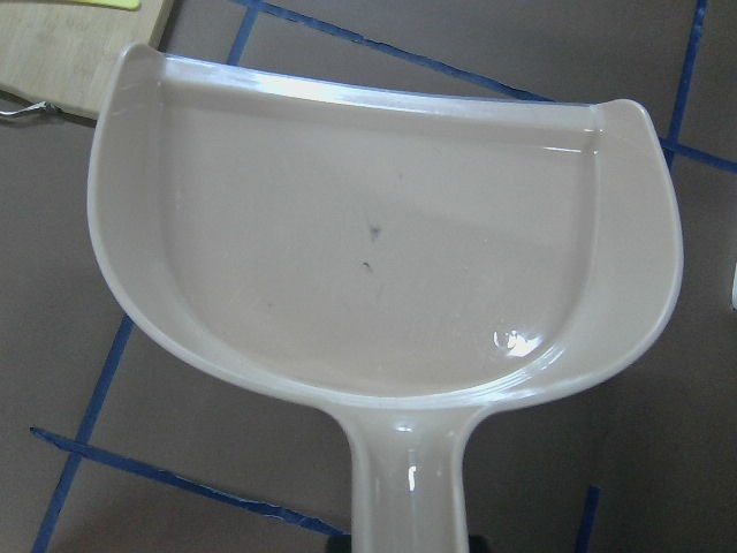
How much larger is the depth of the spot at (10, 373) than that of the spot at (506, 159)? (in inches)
6.7 in
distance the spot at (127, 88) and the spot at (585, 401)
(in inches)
15.7 in
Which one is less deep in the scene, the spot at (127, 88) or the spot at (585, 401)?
the spot at (127, 88)
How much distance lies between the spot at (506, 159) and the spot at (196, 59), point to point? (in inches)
13.3 in
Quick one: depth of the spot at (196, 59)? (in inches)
18.5 in
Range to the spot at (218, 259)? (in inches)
8.7 in
